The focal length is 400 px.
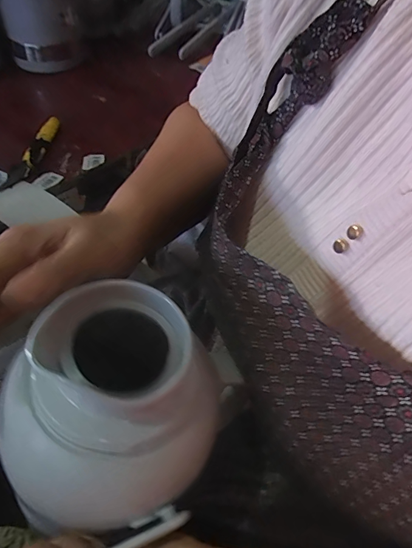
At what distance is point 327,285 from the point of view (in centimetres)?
23.2

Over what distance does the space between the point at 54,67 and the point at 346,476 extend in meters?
0.73

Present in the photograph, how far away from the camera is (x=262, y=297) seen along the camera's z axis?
0.737 feet

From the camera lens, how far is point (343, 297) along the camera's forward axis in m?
0.22

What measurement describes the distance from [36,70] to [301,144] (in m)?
0.64

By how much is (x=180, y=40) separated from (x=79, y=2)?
7.08 inches

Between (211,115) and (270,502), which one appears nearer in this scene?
(270,502)

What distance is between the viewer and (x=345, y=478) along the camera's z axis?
0.23m

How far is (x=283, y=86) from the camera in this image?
257 mm

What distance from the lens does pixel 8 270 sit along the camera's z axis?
202mm

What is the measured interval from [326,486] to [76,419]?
15.8cm

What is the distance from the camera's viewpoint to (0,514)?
44.6 cm

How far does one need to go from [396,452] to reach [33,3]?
85.2 cm

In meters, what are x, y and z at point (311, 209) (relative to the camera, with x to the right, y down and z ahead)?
(0.064, -0.039, 0.245)

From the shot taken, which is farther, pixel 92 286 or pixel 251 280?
pixel 251 280

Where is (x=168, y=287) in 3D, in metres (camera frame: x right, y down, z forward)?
(-0.046, 0.016, 0.478)

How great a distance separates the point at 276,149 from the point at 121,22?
78.6cm

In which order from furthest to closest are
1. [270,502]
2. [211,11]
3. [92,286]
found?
[211,11], [270,502], [92,286]

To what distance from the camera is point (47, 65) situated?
0.68m

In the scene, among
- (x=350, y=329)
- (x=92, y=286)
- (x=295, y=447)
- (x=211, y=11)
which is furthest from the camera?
(x=211, y=11)

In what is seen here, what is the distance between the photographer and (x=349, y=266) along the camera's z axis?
0.22 metres

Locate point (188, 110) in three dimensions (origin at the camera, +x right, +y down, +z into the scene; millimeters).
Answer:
(-18, -163, 401)
